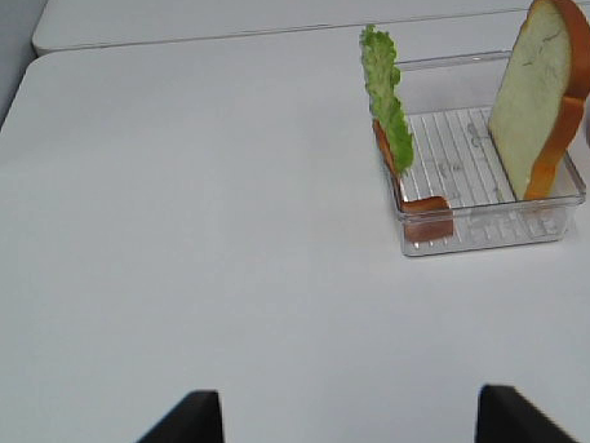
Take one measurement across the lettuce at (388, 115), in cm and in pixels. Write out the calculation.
True size ≈ 11.8 cm
Edge pixels: (372, 24), (399, 173)
Size in pixels = √((399 − 372)² + (173 − 24)²) = 151 px
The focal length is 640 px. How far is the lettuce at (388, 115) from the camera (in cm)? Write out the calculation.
Distance = focal length × true size / size in pixels = 640 × 11.8 / 151 = 50.0 cm
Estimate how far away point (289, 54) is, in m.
0.66
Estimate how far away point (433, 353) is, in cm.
41.9
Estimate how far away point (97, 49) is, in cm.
68.5
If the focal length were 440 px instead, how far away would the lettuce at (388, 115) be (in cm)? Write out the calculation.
Distance = focal length × true size / size in pixels = 440 × 11.8 / 151 = 34.4 cm
